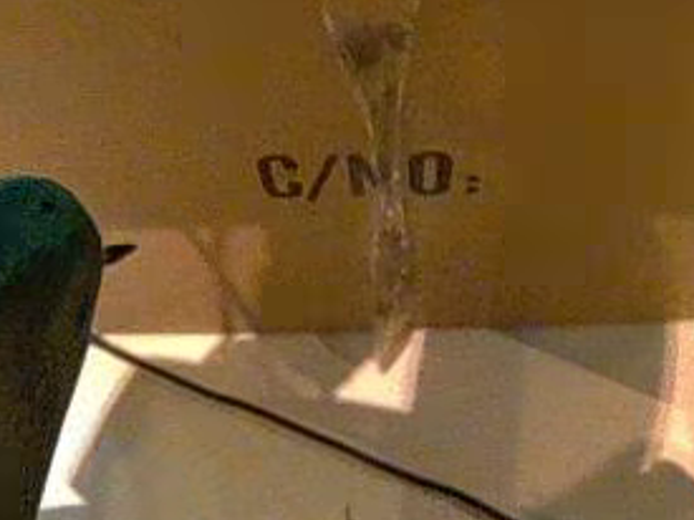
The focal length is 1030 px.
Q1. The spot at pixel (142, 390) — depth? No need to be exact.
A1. The spot at pixel (142, 390) appears at a camera distance of 32 in.

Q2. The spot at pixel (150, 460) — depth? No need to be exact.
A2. The spot at pixel (150, 460) appears at a camera distance of 31 in.

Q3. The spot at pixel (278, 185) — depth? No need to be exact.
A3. The spot at pixel (278, 185) appears at a camera distance of 23 in.

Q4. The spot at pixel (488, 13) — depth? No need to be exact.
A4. The spot at pixel (488, 13) appears at a camera distance of 17 in.

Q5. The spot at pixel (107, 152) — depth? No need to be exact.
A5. The spot at pixel (107, 152) appears at a camera distance of 22 in.

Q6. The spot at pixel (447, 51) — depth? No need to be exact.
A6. The spot at pixel (447, 51) appears at a camera distance of 18 in.

